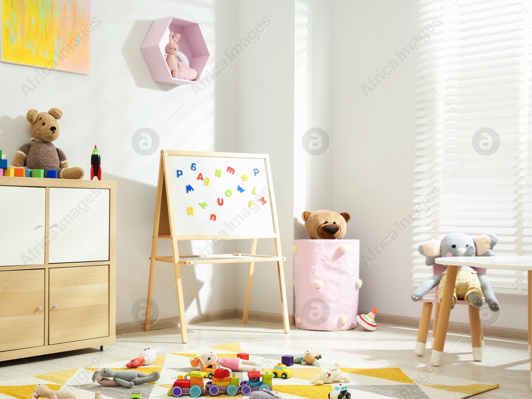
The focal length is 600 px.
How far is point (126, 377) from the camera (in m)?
2.37
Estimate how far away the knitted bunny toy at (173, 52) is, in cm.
376.4
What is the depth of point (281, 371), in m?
2.50
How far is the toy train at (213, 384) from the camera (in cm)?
223.0
